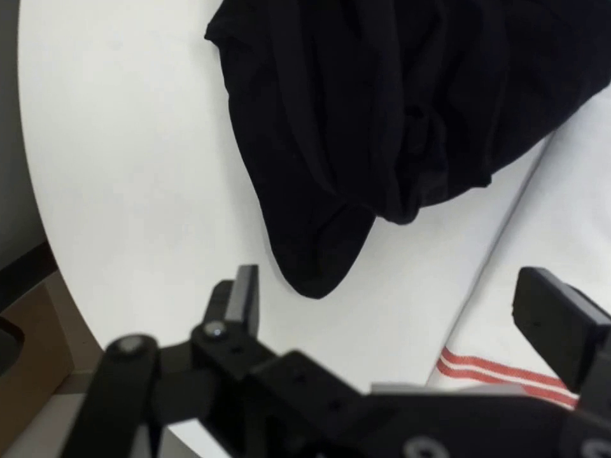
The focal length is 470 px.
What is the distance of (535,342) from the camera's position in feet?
0.494

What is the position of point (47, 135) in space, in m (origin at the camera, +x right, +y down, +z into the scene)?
(-0.227, -0.083, 0.407)

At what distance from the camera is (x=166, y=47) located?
369 mm

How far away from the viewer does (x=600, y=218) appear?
0.369 m

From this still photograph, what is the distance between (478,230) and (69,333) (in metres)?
1.307

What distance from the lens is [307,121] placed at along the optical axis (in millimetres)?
259

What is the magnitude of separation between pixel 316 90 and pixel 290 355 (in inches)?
7.34

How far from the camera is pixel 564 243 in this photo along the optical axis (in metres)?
0.378

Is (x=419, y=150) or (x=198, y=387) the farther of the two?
(x=419, y=150)

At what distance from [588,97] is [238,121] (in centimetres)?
23.7

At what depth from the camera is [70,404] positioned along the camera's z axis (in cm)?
121.1

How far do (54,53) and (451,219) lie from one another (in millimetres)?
355

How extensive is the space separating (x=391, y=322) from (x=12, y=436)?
111.8 cm

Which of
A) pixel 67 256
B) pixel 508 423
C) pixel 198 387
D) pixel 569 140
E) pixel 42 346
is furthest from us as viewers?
pixel 42 346

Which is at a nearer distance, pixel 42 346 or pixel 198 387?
pixel 198 387

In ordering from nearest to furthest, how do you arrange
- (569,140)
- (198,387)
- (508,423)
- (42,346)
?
1. (508,423)
2. (198,387)
3. (569,140)
4. (42,346)

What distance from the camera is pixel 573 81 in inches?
10.59

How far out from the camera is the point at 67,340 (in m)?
1.348

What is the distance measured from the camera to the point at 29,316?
3.944ft

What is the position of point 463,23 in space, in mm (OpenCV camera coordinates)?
(87, -113, 259)

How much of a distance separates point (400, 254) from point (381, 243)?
19mm

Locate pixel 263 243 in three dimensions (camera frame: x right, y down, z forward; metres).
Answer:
(-0.038, 0.013, 0.418)

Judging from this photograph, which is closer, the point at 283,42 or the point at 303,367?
the point at 303,367
